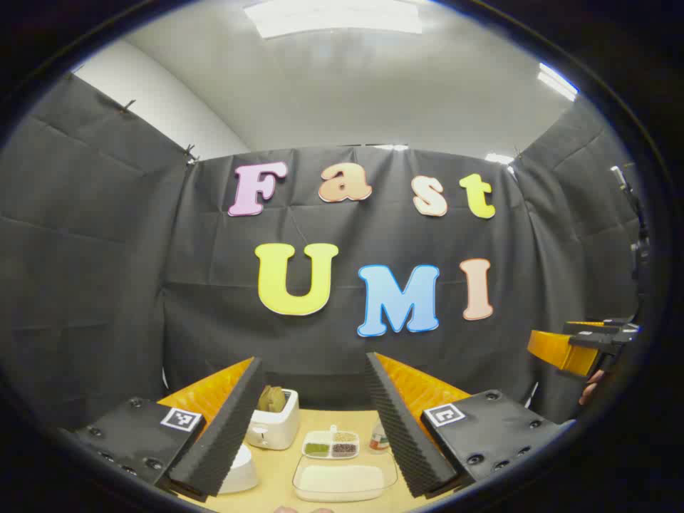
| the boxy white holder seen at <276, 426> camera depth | 414 millimetres |
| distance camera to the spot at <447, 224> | 994 millimetres |
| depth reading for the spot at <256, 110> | 1890 millimetres |
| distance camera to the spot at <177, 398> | 66 millimetres |
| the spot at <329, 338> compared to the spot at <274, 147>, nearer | the spot at <329, 338> |
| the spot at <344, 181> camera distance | 1036 millimetres |
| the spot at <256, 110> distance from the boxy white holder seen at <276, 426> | 2866 millimetres |
